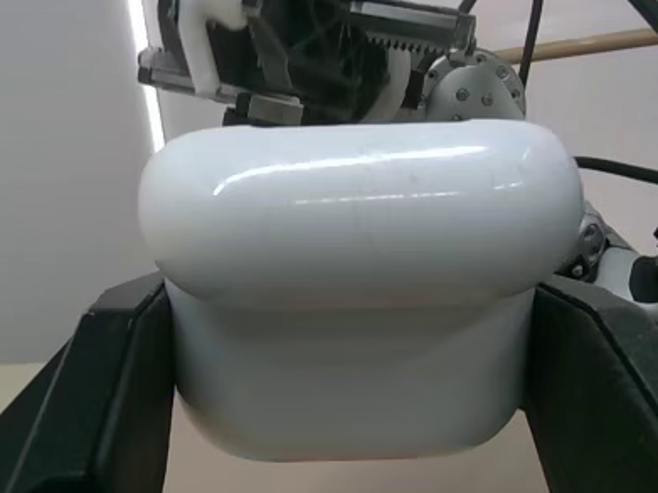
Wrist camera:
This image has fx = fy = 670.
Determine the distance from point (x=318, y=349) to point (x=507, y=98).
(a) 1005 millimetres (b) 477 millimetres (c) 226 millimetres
c
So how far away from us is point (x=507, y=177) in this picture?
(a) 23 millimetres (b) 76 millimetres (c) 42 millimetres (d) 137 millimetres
b
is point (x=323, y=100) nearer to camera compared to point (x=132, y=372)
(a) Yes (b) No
b
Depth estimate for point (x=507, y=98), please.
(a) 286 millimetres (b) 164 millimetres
a
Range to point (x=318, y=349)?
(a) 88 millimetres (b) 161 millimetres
a
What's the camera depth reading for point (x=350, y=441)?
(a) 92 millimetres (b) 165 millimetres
a
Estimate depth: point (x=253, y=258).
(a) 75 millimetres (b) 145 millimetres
a
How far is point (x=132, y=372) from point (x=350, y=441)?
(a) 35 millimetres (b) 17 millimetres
a
